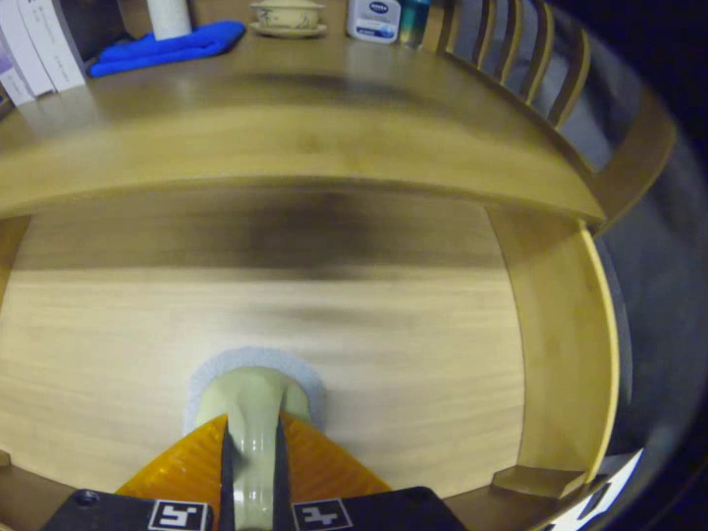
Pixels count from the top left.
Looking at this photo, what's the depth of the point at (162, 262) in cm? -> Roughly 22.8 centimetres
What depth does the camera see the point at (89, 183) at in cm? -> Roughly 11.0 centimetres
Is the point at (354, 87) nearer the camera than the point at (230, 232) is? Yes or no? -> Yes
Tell me the distance from the camera to the point at (319, 184). Report lengths in cm. -> Roughly 13.8 centimetres
Need depth of the point at (169, 310) from the camera. Report lengths in cm. -> Roughly 21.0 centimetres
please estimate depth for the point at (376, 293)
Report lengths in cm. -> Roughly 25.7 centimetres
Can you measure the point at (354, 87) to the point at (169, 310) in cm? -> Roughly 24.1 centimetres
What is the Euclidean distance between the point at (376, 293) and the point at (89, 183) in cm? -> Roughly 21.9 centimetres
